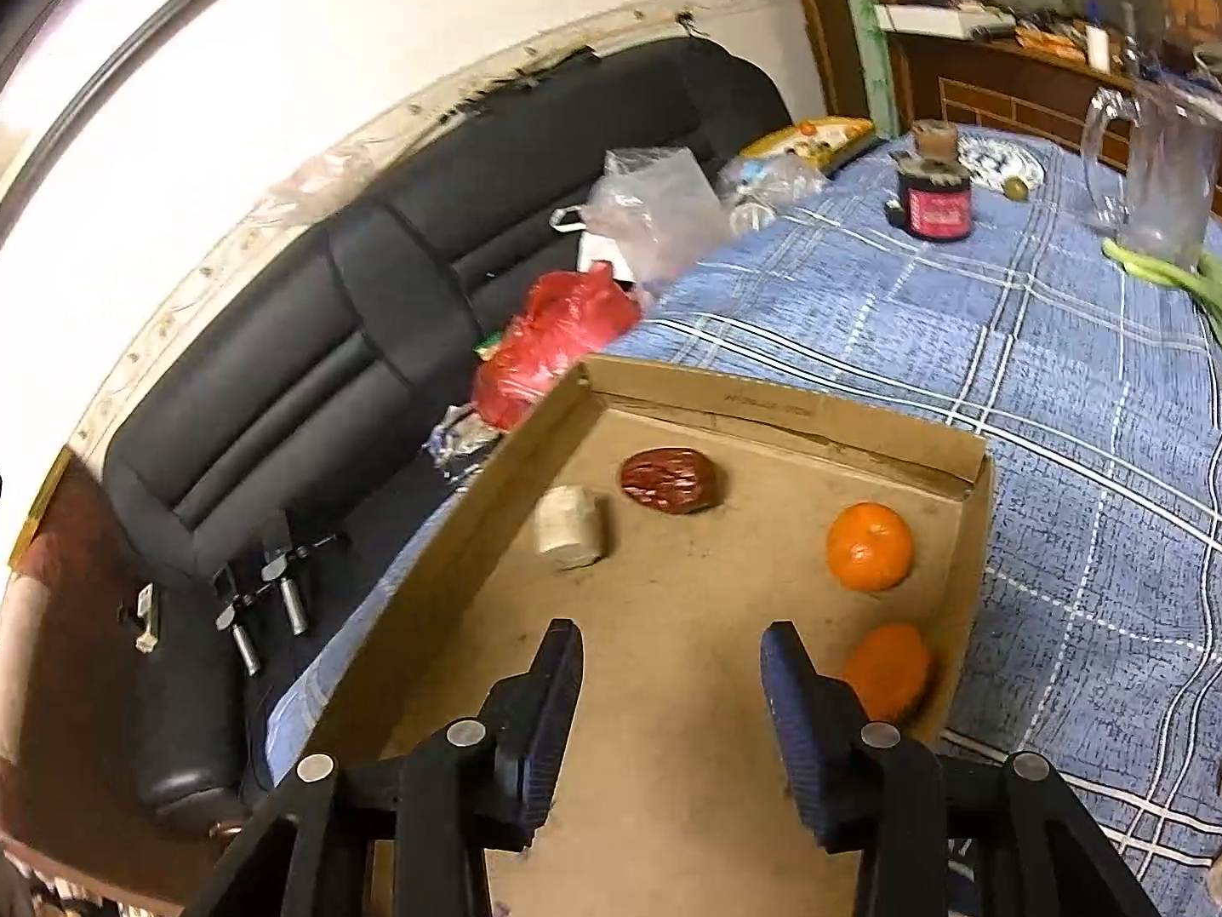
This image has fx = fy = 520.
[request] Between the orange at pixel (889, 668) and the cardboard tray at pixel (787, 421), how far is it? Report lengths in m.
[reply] About 0.118m.
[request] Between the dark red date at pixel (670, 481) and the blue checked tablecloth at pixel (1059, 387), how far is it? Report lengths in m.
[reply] About 0.211m.
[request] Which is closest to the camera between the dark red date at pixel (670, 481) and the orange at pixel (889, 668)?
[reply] The orange.
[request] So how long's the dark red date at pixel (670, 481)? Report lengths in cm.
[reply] About 4.5cm.
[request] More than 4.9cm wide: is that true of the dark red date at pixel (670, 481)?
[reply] No.
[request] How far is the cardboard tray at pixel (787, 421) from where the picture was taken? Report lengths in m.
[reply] About 0.226m.
